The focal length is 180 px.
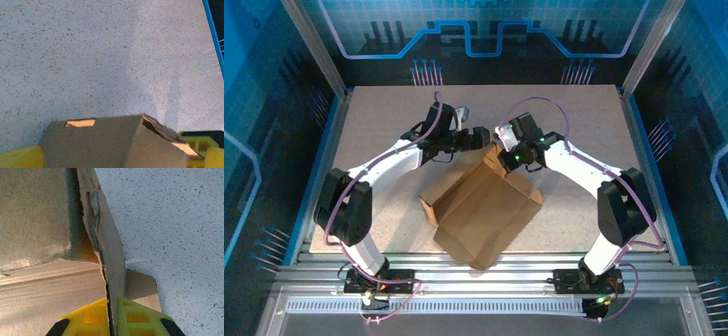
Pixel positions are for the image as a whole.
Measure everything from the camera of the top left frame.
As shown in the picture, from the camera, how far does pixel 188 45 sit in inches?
18.57

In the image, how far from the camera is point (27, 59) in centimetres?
22.9

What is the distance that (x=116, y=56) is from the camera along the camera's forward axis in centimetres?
31.4

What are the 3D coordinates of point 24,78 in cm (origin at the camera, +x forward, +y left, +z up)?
(22.1, 10.7, 0.6)

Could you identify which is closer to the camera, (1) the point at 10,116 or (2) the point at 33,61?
(1) the point at 10,116

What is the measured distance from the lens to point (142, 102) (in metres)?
0.33

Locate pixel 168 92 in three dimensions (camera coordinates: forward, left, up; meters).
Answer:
(0.378, -0.122, -0.018)

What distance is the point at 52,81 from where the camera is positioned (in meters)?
0.24

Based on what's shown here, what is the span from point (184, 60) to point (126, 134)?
39.5cm

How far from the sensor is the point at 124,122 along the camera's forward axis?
109 mm

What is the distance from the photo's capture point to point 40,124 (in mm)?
221

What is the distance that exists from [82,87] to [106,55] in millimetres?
74

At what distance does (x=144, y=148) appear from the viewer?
9.7cm

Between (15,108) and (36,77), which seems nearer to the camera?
(15,108)

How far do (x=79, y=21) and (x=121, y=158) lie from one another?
0.797 ft

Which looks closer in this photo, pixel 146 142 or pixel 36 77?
pixel 146 142

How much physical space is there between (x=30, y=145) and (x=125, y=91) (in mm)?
168

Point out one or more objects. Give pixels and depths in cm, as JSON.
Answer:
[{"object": "box", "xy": [111, 159], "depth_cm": 9.8}]
